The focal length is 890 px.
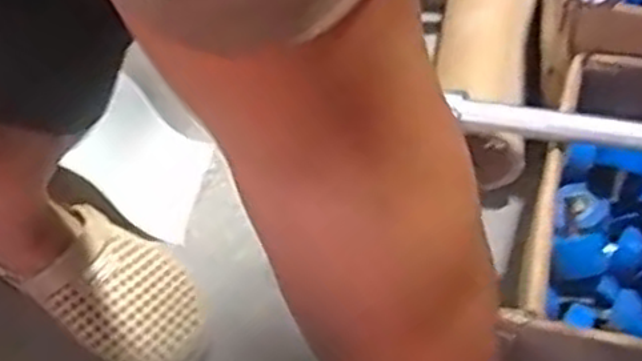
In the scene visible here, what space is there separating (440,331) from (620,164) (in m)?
0.445

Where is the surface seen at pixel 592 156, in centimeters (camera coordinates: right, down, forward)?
(22.3, -2.0, 71.8)

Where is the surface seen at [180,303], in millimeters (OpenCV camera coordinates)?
(-117, 103, 744)

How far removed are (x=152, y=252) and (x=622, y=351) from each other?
429 millimetres

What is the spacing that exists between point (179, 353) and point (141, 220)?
138 millimetres

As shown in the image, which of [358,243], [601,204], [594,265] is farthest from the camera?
[601,204]

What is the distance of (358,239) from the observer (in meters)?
0.299

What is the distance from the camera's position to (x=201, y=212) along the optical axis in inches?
35.56

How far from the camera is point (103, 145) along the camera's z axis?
31.58 inches

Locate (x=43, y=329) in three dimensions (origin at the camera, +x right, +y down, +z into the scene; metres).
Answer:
(-0.257, 0.139, 0.832)

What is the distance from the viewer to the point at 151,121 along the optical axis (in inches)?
33.50

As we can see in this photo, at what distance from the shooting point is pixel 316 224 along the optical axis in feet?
0.993

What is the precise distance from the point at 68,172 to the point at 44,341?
170 mm

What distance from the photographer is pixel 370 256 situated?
11.88 inches

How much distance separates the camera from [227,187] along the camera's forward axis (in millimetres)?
920

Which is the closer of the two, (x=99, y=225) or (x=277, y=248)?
(x=277, y=248)

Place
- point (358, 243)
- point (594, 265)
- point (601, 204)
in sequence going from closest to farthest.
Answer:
point (358, 243)
point (594, 265)
point (601, 204)

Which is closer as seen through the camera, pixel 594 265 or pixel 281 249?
pixel 281 249

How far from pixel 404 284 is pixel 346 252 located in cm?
2.3

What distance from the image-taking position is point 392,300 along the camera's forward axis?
311 millimetres

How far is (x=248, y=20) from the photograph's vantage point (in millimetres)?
216

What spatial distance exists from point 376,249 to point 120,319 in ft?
1.520

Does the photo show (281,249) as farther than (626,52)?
No
